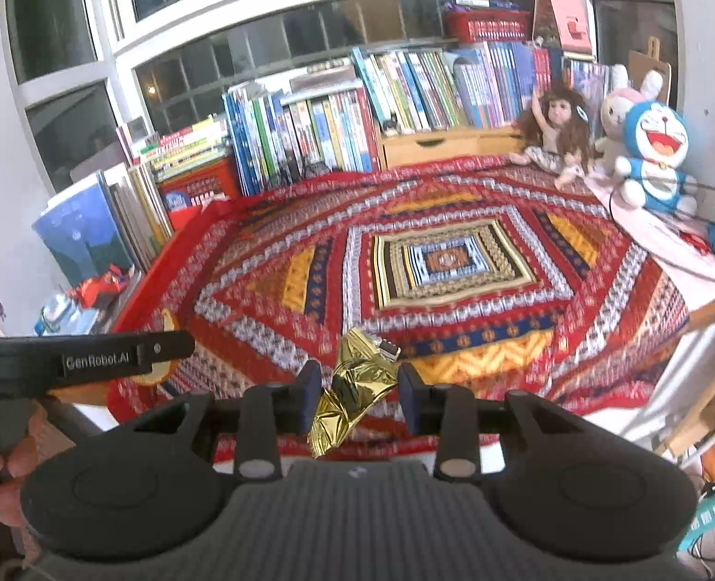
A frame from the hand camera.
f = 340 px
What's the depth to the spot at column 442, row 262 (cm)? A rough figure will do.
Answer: approximately 52cm
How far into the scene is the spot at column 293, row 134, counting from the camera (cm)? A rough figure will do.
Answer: approximately 80cm
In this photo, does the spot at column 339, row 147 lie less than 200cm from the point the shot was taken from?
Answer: yes
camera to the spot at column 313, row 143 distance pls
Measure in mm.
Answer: approximately 827mm
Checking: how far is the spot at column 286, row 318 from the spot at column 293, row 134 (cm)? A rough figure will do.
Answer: approximately 54cm
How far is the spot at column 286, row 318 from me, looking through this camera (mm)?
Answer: approximately 483mm
